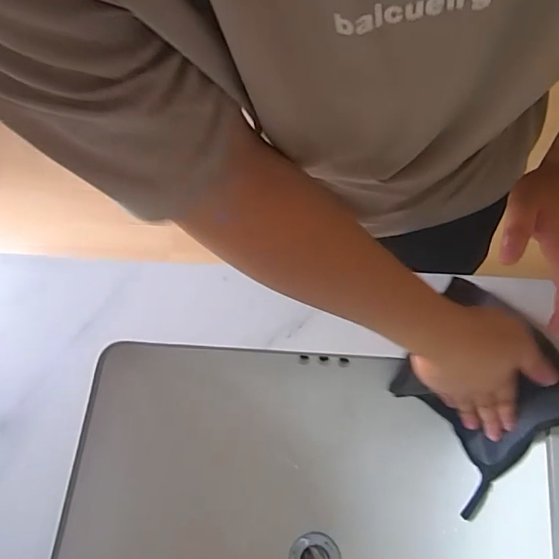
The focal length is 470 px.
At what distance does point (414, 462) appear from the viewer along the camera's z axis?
1.624 ft

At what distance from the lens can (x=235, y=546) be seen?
19.49 inches

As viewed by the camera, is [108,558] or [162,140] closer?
[162,140]

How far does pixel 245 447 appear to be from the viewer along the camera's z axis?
1.734 ft

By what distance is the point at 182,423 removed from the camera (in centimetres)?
51.6

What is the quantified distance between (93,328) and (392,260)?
309 millimetres

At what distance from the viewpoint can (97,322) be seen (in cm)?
49.9

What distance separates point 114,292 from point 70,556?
9.78 inches

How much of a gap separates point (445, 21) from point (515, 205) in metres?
0.185

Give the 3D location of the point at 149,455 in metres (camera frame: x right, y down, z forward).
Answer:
(-0.131, 0.183, 0.493)

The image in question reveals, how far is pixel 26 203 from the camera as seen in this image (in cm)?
147.1

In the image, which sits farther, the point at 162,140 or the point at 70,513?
the point at 70,513

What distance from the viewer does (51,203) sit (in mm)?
1457

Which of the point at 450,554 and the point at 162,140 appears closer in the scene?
the point at 162,140

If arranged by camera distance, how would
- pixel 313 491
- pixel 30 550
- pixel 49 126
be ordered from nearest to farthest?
pixel 49 126, pixel 30 550, pixel 313 491

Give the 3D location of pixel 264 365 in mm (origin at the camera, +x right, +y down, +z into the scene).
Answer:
(-15, 102, 549)

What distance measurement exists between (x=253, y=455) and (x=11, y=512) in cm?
22.5

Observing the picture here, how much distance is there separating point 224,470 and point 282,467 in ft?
0.213

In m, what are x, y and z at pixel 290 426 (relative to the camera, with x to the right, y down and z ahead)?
(0.015, 0.174, 0.538)

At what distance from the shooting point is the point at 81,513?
0.447m

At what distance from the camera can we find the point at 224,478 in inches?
20.28

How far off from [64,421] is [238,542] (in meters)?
0.218

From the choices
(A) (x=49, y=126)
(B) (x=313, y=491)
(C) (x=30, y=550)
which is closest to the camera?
(A) (x=49, y=126)
